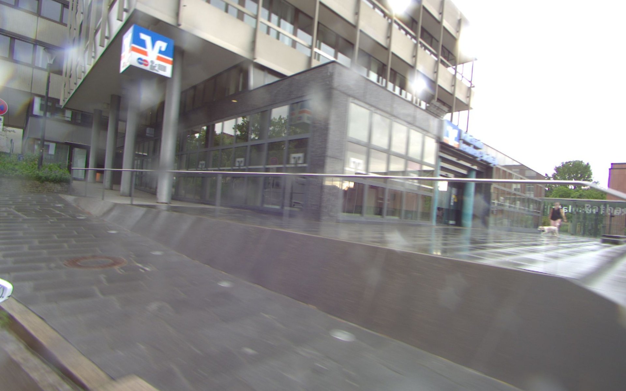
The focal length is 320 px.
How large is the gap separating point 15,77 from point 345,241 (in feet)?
94.6

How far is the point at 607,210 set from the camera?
32.5 m

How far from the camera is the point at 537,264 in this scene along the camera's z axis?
3.94 m

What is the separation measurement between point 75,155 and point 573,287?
30.4 m

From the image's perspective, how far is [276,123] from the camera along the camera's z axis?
31.7ft

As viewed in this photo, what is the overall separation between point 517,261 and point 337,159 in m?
4.82

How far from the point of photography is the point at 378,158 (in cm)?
1479

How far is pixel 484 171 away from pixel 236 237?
1454 cm

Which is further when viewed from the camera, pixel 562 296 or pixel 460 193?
pixel 460 193

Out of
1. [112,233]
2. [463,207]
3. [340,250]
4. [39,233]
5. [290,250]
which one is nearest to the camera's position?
[340,250]

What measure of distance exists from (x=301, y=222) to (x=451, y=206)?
33.1 ft

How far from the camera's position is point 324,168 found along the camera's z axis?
794 cm

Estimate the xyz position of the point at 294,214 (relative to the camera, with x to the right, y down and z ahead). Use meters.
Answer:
(-0.52, 0.27, 8.65)

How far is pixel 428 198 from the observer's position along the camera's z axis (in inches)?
471

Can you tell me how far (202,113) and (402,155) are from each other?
8395 millimetres

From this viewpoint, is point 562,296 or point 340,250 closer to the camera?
point 562,296

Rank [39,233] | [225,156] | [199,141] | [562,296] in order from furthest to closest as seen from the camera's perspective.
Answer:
1. [199,141]
2. [225,156]
3. [39,233]
4. [562,296]

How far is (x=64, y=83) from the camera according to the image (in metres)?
20.0

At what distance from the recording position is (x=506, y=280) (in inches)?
128

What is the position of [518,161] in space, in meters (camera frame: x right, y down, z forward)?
(11.75, -2.35, 18.53)

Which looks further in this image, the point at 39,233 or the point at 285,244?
the point at 39,233

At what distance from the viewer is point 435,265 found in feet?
12.0

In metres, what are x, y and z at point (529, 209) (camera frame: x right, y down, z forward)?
(13.91, 0.33, 20.79)
